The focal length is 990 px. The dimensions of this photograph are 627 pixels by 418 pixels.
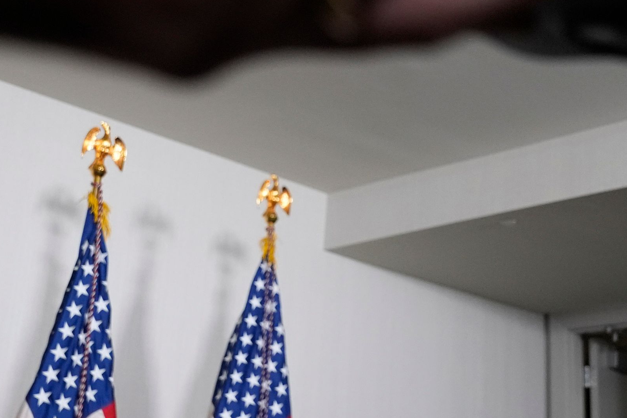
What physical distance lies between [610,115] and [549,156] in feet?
0.97

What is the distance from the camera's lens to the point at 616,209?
3.45m

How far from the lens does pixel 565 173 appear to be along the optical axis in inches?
134

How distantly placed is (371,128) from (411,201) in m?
0.50

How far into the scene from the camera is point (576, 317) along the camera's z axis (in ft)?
16.3

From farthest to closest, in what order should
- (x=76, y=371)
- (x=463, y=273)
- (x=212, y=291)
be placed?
(x=463, y=273) > (x=212, y=291) > (x=76, y=371)

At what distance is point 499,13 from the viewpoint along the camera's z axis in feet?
0.89

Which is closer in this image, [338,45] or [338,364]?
[338,45]

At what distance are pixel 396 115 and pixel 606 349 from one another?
2.30 metres

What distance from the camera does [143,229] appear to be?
3.47 m

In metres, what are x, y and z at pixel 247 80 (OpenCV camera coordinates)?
(-0.20, -0.40, 3.02)

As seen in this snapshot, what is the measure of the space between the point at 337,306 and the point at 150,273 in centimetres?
91

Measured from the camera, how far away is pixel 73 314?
2.90 meters

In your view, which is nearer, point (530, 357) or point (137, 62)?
point (137, 62)

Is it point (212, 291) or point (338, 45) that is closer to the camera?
point (338, 45)

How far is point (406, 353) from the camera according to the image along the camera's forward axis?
429 centimetres

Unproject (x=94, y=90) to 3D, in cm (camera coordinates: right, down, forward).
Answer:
(-70, -38, 320)

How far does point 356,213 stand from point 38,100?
1360 mm

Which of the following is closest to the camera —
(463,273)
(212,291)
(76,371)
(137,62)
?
(137,62)

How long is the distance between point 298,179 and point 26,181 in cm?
117

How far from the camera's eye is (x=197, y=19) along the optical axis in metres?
0.26

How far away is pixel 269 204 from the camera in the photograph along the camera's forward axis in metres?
3.49

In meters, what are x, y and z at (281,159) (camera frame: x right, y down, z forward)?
(-0.12, -0.19, 3.78)
